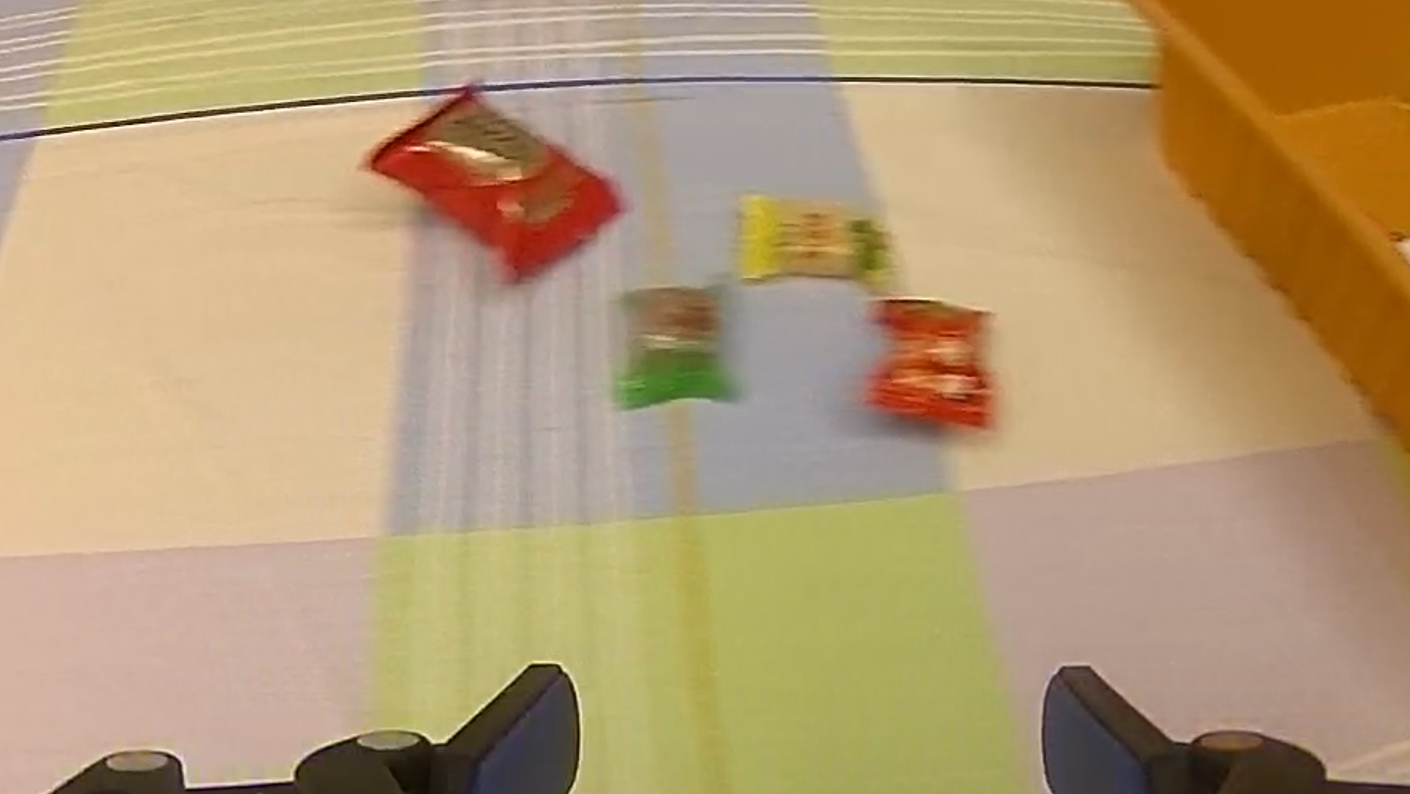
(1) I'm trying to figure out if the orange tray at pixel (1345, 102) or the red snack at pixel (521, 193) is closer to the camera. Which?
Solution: the red snack
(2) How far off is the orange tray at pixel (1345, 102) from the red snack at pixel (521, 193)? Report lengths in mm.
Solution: 344 millimetres
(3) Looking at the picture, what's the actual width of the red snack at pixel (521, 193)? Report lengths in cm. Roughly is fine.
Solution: 3 centimetres
